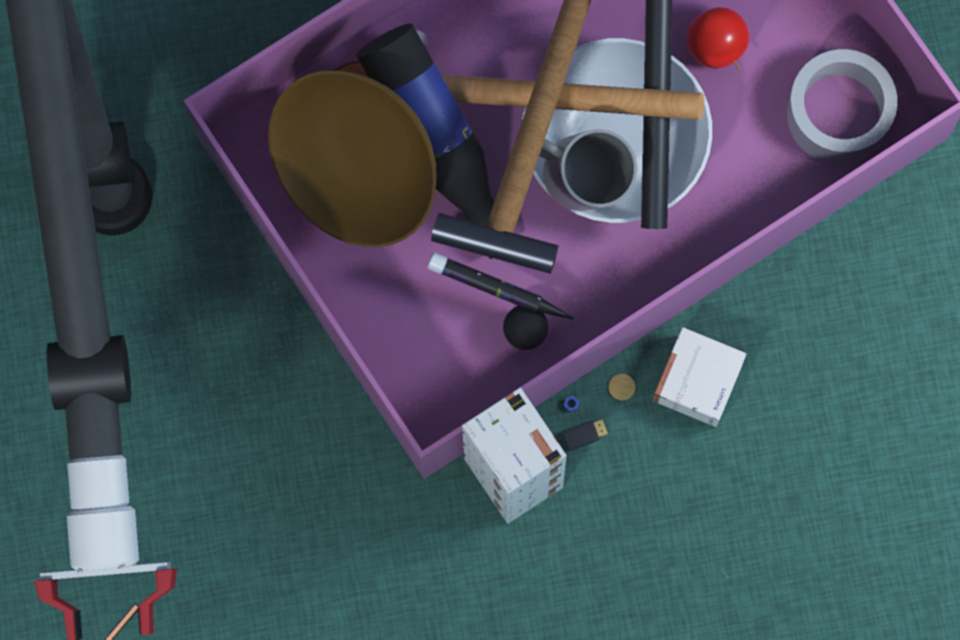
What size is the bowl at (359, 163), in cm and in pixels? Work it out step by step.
True size ≈ 17.6 cm
Opposite edges: (286, 90), (420, 224)
Apparent size = sqrt((420 - 286)^2 + (224 - 90)^2) = 190 px
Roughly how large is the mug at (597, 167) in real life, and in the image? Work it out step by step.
True size ≈ 9.0 cm
Opposite edges: (543, 178), (636, 161)
Apparent size = sqrt((636 - 543)^2 + (178 - 161)^2) = 95 px
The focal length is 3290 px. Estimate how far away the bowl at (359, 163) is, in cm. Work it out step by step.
Depth = focal length * true size / apparent size = 3290 * 17.6 / 190 = 304.8 cm
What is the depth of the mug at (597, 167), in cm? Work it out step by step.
Depth = focal length * true size / apparent size = 3290 * 9.0 / 95 = 311.7 cm
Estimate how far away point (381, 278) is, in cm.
311.9
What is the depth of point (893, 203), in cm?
313.3
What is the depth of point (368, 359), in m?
3.103
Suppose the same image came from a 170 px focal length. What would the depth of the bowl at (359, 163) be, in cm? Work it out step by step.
Depth = focal length * true size / apparent size = 170 * 17.6 / 190 = 15.7 cm
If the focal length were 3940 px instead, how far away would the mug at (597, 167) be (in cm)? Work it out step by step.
Depth = focal length * true size / apparent size = 3940 * 9.0 / 95 = 373.3 cm
